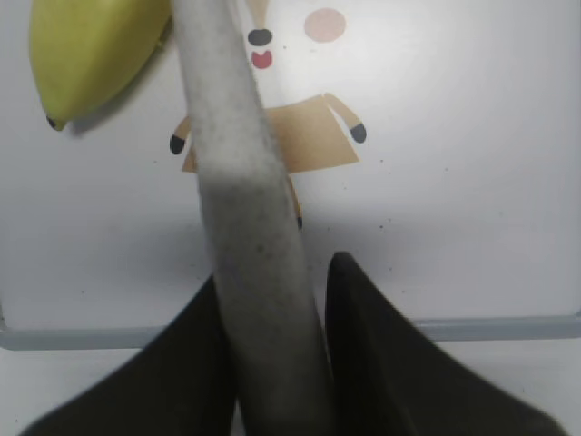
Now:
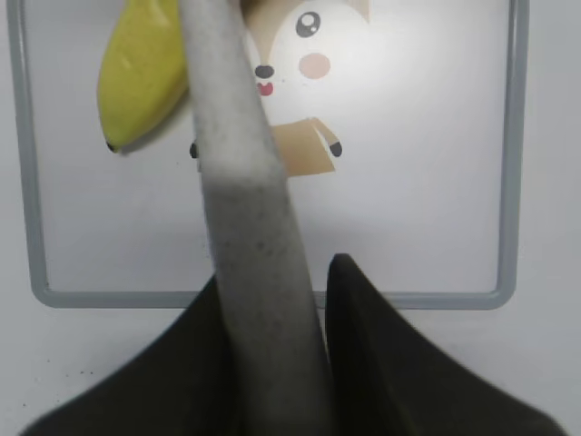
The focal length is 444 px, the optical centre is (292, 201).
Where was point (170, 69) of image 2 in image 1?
[131, 31]
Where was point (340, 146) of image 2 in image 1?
[364, 130]
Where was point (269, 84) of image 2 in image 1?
[266, 53]
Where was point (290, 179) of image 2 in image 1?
[298, 174]
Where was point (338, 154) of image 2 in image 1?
[361, 140]
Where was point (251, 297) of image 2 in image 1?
moved
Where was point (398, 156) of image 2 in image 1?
[440, 139]
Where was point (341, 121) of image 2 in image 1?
[363, 96]
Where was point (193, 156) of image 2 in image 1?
[176, 152]
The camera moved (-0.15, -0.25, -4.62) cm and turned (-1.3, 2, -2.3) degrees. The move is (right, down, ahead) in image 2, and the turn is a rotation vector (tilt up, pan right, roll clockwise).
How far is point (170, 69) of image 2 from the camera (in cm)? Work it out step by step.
Same point in image 1: (131, 31)
Lens distortion: small
Without the rotation = (131, 31) rotated by (1.3, -2, 2.3) degrees = (119, 10)
Disparity in y = 10 - 69 = -59 px
Pixels from centre = 10 - 201 = -191 px
Depth = (focal length * move down - pixels from centre * move ahead) / disparity = (444 * (-0.25) - (-191) * (-4.62)) / (-59) = (-111 - 882.42) / (-59) = -993.42 / (-59) = 16.8 cm
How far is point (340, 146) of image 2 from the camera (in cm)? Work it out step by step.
Same point in image 1: (364, 130)
Lens distortion: small
Without the rotation = (364, 130) rotated by (1.3, -2, 2.3) degrees = (351, 123)
Disparity in y = 123 - 146 = -23 px
Pixels from centre = 123 - 201 = -78 px
Depth = (focal length * move down - pixels from centre * move ahead) / disparity = (444 * (-0.25) - (-78) * (-4.62)) / (-23) = (-111 - 360.36) / (-23) = -471.36 / (-23) = 20.5 cm
